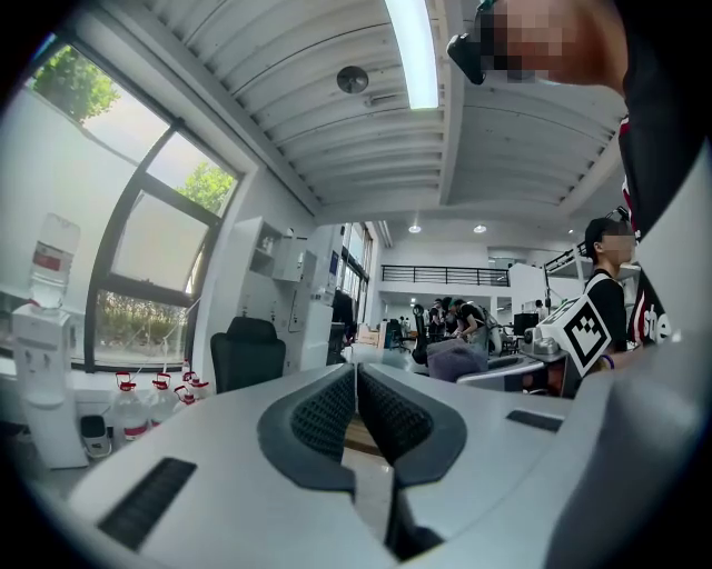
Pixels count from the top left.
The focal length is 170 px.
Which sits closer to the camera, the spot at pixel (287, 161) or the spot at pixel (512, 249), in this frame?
I'd say the spot at pixel (287, 161).
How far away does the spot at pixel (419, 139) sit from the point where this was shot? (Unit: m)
Roughly 1.38 metres from the viewpoint.
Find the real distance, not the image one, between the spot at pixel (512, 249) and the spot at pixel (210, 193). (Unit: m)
approx 9.96 metres
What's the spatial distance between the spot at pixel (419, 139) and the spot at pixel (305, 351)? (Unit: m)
It's about 2.66 metres.
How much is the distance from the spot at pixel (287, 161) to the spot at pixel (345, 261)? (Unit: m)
3.12 metres
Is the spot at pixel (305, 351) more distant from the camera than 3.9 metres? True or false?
False.
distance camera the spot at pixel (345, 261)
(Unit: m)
Depth: 4.72 metres.
